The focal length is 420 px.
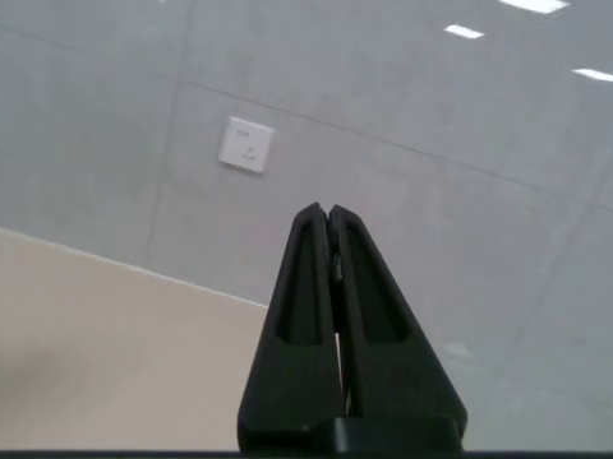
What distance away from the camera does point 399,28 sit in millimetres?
628

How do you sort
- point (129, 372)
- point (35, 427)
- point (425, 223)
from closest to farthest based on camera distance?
point (35, 427), point (129, 372), point (425, 223)

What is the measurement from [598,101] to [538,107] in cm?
8.2

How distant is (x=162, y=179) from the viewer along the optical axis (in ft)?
2.462

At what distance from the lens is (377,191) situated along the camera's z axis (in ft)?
2.371

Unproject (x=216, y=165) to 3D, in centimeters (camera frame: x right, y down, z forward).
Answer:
(-16.0, -11.4, 73.5)

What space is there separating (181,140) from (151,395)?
41.3cm

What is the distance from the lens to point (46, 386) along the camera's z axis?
520mm

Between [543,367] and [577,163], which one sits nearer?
[577,163]

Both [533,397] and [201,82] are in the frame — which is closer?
[201,82]

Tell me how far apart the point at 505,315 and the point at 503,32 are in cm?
49.2

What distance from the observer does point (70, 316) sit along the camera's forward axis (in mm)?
653

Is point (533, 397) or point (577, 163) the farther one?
point (533, 397)

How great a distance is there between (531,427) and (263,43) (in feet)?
2.968

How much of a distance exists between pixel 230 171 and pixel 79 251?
1.192ft

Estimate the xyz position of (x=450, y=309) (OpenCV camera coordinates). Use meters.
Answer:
(0.273, 0.153, 0.804)

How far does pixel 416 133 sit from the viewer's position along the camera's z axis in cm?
68.0

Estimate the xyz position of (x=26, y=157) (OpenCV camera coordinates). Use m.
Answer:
(-0.508, -0.131, 0.740)

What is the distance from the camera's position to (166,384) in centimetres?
59.0

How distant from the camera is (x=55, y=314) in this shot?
2.116ft

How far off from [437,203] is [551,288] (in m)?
0.265

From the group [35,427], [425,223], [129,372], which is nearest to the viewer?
[35,427]

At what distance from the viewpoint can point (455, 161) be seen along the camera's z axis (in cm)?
68.9
